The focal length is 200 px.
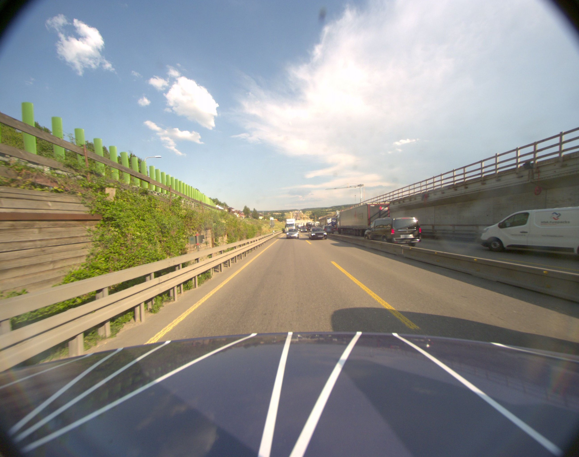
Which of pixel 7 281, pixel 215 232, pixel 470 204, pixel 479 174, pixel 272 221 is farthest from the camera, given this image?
pixel 272 221

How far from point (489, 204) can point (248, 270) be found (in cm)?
2029

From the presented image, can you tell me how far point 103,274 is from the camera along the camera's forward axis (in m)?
3.90

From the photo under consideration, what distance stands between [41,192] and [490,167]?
75.4ft

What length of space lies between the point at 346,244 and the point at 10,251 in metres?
16.8

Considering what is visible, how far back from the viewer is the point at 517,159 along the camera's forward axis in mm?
13501

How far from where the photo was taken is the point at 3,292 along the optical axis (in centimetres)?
271

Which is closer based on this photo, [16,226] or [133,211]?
[16,226]

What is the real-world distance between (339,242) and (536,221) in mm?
13084

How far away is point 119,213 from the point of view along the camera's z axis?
166 inches

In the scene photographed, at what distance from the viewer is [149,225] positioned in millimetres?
5592

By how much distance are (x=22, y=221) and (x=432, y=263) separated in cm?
1015

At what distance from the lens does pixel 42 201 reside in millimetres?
3486

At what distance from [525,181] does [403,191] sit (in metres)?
14.5

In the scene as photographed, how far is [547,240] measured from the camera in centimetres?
223

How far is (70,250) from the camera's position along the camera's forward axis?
11.7 feet

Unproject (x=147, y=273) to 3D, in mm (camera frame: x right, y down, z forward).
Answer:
(-3166, 932, 4489)

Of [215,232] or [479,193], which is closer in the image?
[215,232]

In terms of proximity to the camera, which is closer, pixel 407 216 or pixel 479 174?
pixel 479 174

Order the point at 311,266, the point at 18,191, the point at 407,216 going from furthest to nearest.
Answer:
the point at 407,216, the point at 311,266, the point at 18,191

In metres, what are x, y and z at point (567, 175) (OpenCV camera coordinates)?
(15.24, -3.02, 11.18)

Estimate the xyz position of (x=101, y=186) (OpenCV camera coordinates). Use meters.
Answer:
(-3.86, -0.90, 4.16)

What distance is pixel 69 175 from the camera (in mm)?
3819
